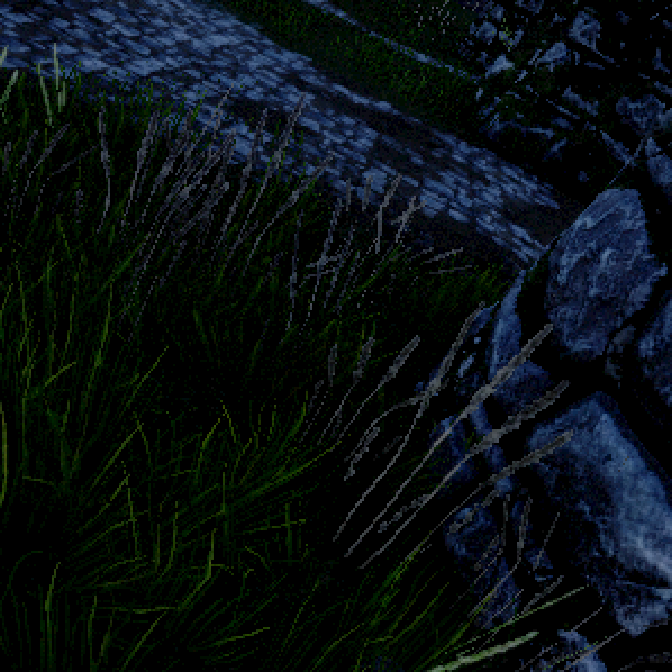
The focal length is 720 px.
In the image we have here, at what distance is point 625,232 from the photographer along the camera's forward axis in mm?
3402

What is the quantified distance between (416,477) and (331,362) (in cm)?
97

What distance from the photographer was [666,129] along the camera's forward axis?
13.0 ft

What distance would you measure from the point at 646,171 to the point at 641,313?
825mm

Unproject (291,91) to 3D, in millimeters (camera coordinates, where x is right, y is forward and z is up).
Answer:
(-714, 9898, 3138)

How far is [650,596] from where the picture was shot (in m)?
2.61

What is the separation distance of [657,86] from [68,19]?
861 cm

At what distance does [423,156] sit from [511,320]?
262 inches

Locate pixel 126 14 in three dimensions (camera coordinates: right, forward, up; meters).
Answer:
(-2.70, 9.14, 3.97)

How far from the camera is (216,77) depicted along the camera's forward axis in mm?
8817

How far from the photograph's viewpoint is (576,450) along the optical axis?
3052mm

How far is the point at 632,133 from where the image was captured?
40.9 feet

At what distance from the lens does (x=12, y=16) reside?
23.8ft

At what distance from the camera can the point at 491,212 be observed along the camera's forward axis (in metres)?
9.30

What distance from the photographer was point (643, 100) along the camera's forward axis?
12317mm

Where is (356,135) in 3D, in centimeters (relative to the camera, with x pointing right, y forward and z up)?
(12, 941, 239)
